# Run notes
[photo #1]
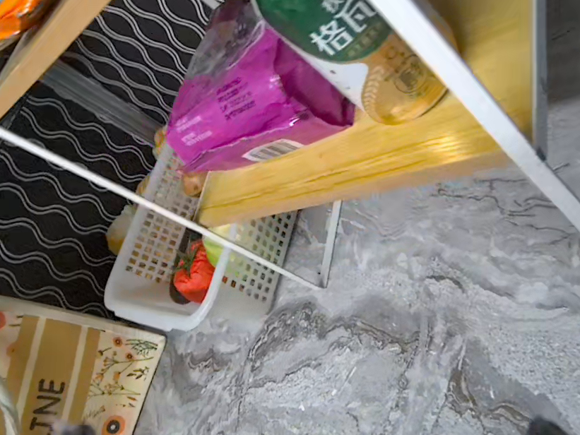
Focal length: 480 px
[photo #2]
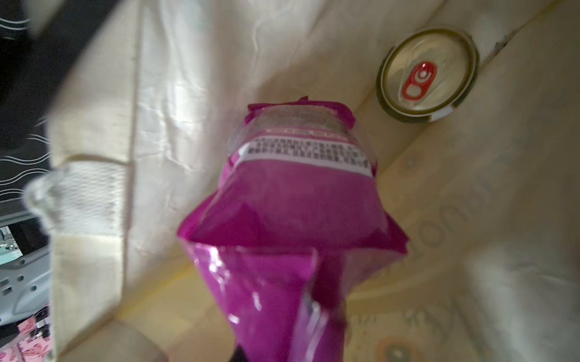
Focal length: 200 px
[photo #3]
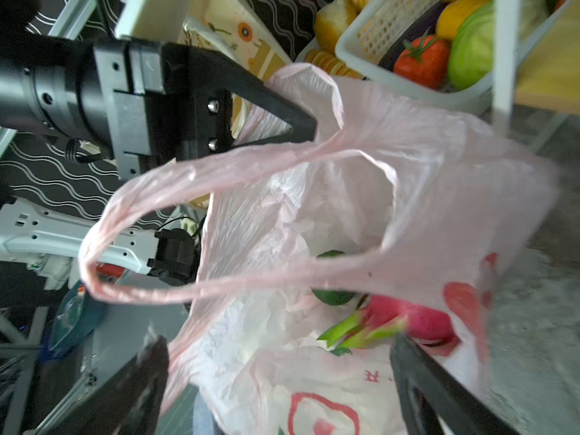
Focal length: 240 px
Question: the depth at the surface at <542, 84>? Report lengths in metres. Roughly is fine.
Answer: 0.18 meters

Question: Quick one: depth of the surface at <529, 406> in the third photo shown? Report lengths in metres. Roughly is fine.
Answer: 0.24 meters

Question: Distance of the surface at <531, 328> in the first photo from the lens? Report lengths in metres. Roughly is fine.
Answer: 0.34 meters

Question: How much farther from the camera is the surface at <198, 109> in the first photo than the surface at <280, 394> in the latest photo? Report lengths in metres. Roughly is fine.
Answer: 0.13 meters

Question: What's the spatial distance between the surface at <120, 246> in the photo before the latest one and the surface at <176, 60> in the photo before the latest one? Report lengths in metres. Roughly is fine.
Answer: 0.10 meters

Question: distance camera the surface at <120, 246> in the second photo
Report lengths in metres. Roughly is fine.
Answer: 0.12 meters

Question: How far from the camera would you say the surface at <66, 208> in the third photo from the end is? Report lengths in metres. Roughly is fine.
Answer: 0.86 meters

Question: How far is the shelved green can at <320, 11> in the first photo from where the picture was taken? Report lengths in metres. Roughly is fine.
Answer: 0.21 meters

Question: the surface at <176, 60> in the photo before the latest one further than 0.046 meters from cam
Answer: yes

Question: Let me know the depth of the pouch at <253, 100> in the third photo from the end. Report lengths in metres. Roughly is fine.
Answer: 0.29 meters

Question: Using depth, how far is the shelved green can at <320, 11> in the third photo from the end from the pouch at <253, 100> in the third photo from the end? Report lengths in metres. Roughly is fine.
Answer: 0.09 meters

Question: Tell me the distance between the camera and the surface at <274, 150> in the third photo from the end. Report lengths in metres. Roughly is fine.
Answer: 0.34 meters

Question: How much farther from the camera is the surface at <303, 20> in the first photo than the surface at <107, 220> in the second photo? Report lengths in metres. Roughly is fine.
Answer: 0.10 meters

